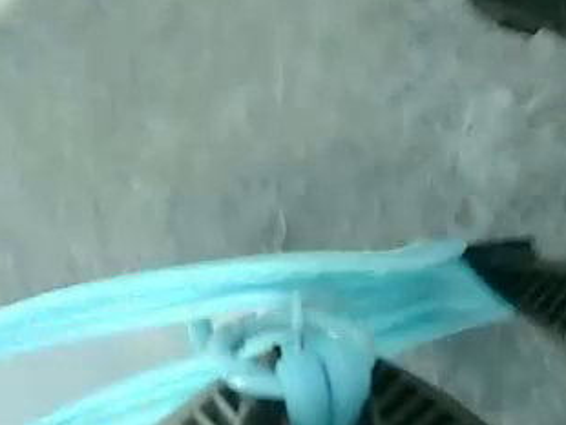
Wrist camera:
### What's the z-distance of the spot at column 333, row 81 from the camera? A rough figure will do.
About 37 cm from the camera.

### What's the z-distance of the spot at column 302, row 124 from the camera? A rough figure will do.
About 37 cm from the camera.

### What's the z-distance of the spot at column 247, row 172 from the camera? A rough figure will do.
About 38 cm from the camera.

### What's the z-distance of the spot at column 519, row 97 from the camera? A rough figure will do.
About 34 cm from the camera.

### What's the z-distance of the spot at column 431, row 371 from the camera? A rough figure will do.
About 32 cm from the camera.

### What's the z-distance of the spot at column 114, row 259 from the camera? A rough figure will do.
About 39 cm from the camera.

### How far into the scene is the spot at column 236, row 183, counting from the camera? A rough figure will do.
I'd say 38 cm.

